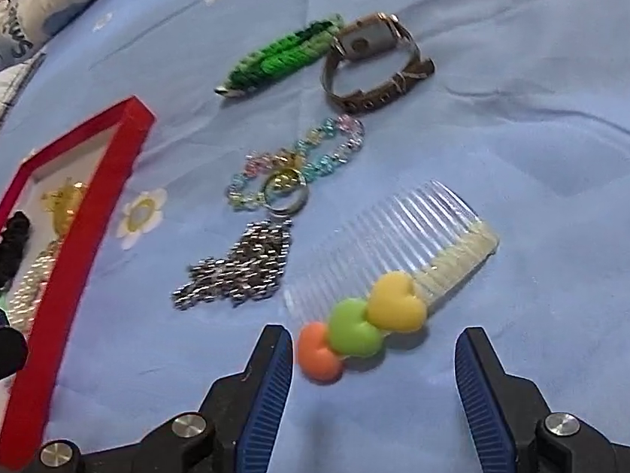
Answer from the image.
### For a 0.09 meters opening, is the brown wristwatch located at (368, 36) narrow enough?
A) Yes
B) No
A)

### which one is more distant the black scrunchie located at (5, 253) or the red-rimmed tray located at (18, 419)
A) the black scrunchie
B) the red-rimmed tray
A)

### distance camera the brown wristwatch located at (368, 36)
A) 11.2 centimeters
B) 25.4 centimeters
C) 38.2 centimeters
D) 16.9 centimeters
B)

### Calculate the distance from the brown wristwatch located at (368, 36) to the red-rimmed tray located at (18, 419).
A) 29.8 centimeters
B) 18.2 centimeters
A)

